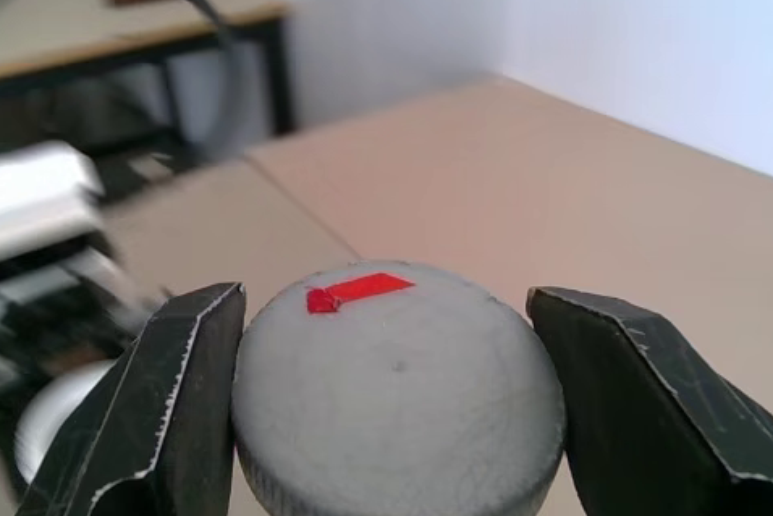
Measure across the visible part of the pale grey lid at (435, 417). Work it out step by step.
Real span ≈ 4.3 cm
Opposite edges: (233, 417), (563, 417)
Span in pixels = 563 - 233 = 330 px
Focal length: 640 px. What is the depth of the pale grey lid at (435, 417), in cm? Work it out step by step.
Distance from the camera = focal length · real span / span in pixels = 640 · 4.3 / 330 = 8.3 cm
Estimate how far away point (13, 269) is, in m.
0.20
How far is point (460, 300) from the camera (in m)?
0.10
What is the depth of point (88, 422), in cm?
6.4
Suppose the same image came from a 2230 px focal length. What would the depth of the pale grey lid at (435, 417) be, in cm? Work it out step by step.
Distance from the camera = focal length · real span / span in pixels = 2230 · 4.3 / 330 = 29.1 cm
